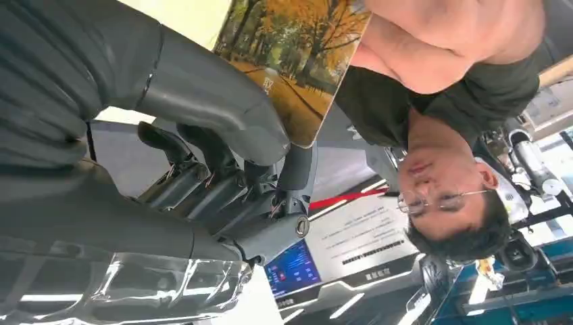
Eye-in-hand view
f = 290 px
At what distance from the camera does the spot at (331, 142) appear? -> roughly 3.94 m
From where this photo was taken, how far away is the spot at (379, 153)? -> roughly 3.58 m
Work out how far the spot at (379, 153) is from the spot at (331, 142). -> roughly 0.66 m
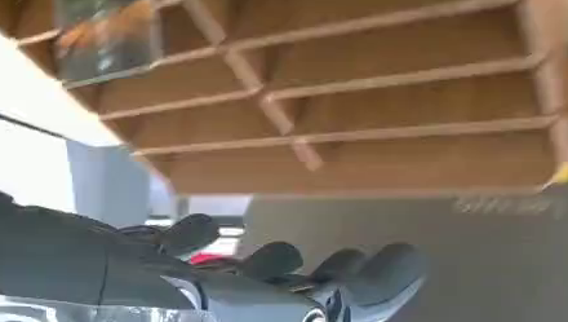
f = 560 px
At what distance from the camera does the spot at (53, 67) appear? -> roughly 0.24 m
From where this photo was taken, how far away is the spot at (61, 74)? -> roughly 0.21 m
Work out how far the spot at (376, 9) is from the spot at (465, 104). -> roughly 0.05 m
